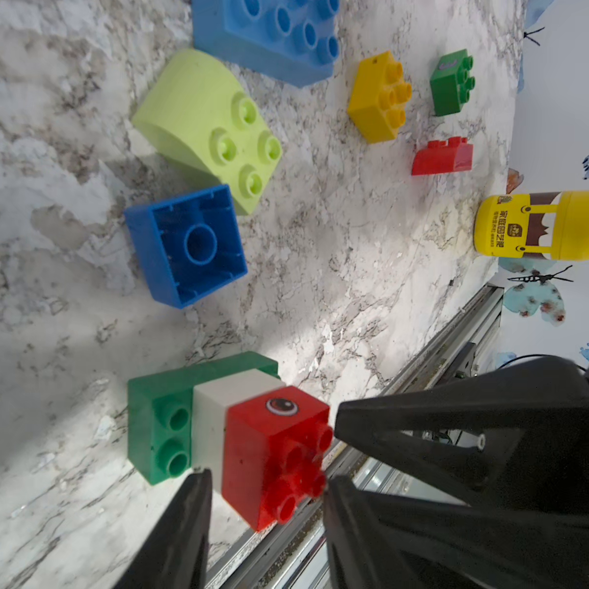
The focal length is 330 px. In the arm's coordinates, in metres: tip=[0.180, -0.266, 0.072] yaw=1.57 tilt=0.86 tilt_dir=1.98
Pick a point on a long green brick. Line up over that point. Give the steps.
Long green brick: pixel (157, 393)
Where the gripper would land: (240, 470)
Gap right in the picture ≈ -0.008 m
Gap up in the picture ≈ 0.015 m
Picture right, in the arm's axes = (cos(yaw), sin(yaw)) = (cos(1.57), sin(1.57)) = (0.001, 1.000)
Picture up, in the arm's axes = (-sin(yaw), cos(yaw)) = (-1.000, 0.001)
Move = gap right * picture right + gap up * picture up = -0.008 * (0.001, 1.000) + 0.015 * (-1.000, 0.001) = (-0.015, -0.008) m
New position = tip + move = (0.180, -0.266) + (-0.015, -0.008) = (0.165, -0.274) m
Distance to move = sqrt((-0.015)^2 + (-0.008)^2) = 0.017 m
Lined up to begin with (within 0.02 m)? 0.017 < 0.02, so yes
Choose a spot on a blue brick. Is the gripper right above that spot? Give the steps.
Blue brick: pixel (183, 231)
Where the gripper would land: (240, 470)
Gap right in the picture ≈ 0.000 m
Gap up in the picture ≈ 0.068 m
Picture right, in the arm's axes = (cos(yaw), sin(yaw)) = (cos(1.57), sin(1.57)) = (0.001, 1.000)
Picture up, in the arm's axes = (-sin(yaw), cos(yaw)) = (-1.000, 0.001)
Move = gap right * picture right + gap up * picture up = 0.000 * (0.001, 1.000) + 0.068 * (-1.000, 0.001) = (-0.068, 0.000) m
New position = tip + move = (0.180, -0.266) + (-0.068, 0.000) = (0.112, -0.266) m
Distance to move = sqrt((-0.068)^2 + 0.000^2) = 0.068 m
Lined up (within 0.02 m)? 0.068 >= 0.02, so no
